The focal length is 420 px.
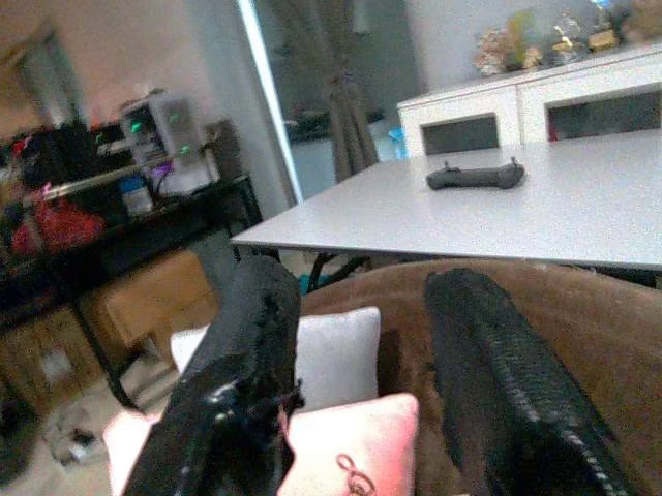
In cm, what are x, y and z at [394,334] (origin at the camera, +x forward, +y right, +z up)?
(55.2, 8.4, -11.9)

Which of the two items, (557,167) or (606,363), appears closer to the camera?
(606,363)

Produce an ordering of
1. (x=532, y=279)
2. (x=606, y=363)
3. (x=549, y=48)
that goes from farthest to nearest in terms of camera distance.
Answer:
(x=549, y=48) → (x=532, y=279) → (x=606, y=363)

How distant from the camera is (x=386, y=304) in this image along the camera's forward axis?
571mm

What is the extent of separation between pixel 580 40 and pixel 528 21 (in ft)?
0.51

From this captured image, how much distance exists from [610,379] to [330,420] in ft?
0.83

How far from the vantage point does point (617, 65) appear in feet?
2.92

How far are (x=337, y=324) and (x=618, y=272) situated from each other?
13.19 inches

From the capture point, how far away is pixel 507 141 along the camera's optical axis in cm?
110.7

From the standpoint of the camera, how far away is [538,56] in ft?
3.83

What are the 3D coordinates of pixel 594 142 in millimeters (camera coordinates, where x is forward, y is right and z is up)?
(970, 610, 235)

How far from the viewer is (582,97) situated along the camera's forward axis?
3.125 ft

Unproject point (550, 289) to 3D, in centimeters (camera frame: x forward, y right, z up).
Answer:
(46.7, 24.5, -5.2)

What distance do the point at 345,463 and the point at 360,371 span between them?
182 millimetres

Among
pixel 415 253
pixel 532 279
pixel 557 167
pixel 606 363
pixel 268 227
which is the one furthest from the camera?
pixel 268 227

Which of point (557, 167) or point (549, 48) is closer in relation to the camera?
point (557, 167)

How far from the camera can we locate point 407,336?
1.776 feet

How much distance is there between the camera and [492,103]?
1.09 meters

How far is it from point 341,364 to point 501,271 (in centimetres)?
23.1

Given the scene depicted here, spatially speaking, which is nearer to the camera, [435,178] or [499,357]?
[499,357]

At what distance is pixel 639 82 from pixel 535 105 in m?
0.21

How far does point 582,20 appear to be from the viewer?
44.33 inches

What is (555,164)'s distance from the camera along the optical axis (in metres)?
0.89
